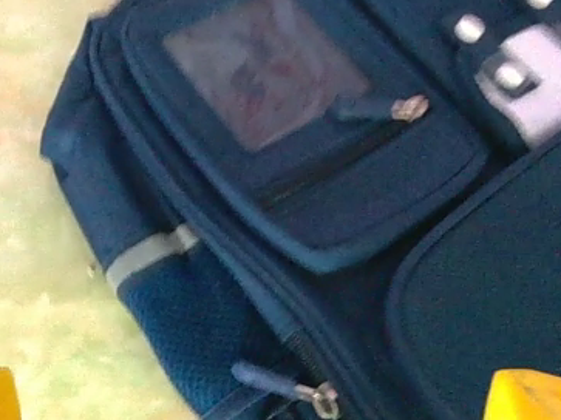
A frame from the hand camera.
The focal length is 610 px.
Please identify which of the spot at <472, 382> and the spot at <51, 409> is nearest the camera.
spot at <472, 382>
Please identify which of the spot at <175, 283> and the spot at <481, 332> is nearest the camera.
spot at <481, 332>
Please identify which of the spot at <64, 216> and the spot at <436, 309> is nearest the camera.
spot at <436, 309>
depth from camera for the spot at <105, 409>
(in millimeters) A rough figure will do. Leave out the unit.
274
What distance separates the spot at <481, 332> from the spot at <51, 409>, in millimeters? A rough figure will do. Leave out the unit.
186
